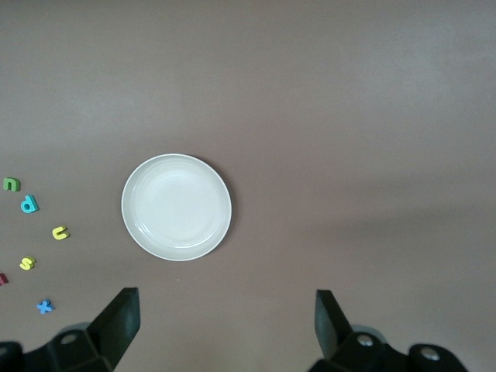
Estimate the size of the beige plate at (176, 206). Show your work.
Real span ≈ 20.0 cm
Edges: (121, 207), (231, 207)
Span in pixels = 231 − 121 = 110 px
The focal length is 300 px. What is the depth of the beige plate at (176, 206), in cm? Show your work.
Depth = focal length × real span / span in pixels = 300 × 20.0 / 110 = 54.5 cm
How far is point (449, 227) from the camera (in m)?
0.55
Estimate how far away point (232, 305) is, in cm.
59.5
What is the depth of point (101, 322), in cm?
11.6
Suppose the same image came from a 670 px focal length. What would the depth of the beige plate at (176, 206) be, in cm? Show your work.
Depth = focal length × real span / span in pixels = 670 × 20.0 / 110 = 121.8 cm
